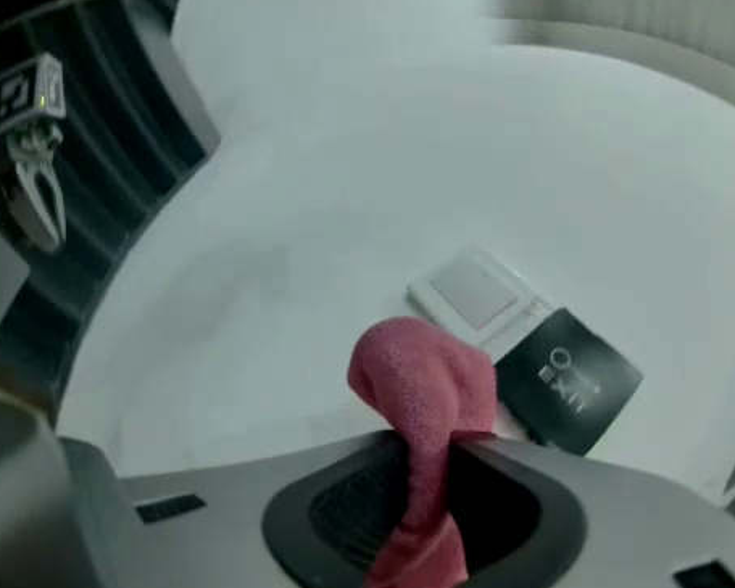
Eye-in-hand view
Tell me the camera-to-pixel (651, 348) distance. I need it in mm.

105 mm.

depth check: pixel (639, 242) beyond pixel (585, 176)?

No.

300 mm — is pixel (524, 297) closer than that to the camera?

Yes.

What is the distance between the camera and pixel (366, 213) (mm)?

324 mm.

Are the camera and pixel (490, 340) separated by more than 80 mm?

Yes.

